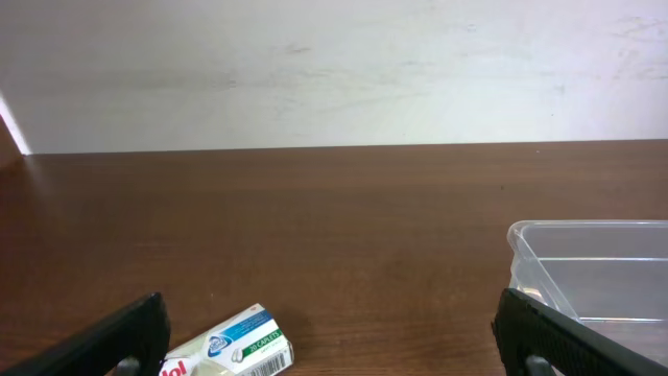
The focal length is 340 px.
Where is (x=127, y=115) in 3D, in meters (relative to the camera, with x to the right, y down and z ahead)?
(-0.371, -0.131, 0.601)

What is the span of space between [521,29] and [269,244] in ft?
1.696

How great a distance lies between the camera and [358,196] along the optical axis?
47.8cm

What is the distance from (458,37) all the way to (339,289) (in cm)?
45.2

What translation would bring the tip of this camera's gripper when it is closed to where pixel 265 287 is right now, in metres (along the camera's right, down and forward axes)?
(-0.067, 0.063, 0.237)

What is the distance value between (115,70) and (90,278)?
1.255 feet

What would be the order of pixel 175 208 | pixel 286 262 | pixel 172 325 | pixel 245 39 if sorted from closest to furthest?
pixel 172 325, pixel 286 262, pixel 175 208, pixel 245 39

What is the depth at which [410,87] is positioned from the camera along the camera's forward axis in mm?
583

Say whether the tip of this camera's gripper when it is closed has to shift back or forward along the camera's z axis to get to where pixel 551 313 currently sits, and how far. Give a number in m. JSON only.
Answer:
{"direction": "back", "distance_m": 0.019}

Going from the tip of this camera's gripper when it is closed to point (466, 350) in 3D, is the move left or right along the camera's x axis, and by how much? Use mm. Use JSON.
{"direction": "right", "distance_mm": 105}

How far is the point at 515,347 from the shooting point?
0.282 ft

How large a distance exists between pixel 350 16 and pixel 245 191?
31.8 centimetres

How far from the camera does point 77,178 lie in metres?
0.546

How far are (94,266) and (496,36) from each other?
0.644m

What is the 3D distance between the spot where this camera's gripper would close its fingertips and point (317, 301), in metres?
0.233

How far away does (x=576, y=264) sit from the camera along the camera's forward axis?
10.37 inches

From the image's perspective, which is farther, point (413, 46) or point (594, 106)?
point (594, 106)

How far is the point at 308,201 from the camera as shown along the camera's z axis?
472mm

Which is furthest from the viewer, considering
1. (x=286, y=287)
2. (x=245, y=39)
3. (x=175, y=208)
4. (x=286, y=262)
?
(x=245, y=39)

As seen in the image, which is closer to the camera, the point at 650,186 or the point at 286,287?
the point at 286,287

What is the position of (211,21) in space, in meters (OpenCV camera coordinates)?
(-0.196, -0.265, 0.533)

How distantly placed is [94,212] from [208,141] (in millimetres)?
227

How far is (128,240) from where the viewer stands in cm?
40.0

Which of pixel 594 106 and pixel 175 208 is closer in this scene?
pixel 175 208

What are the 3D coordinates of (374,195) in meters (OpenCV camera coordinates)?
(0.055, 0.010, 0.480)

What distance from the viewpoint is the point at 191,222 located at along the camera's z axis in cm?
42.9

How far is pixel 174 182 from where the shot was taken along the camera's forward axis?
0.525m
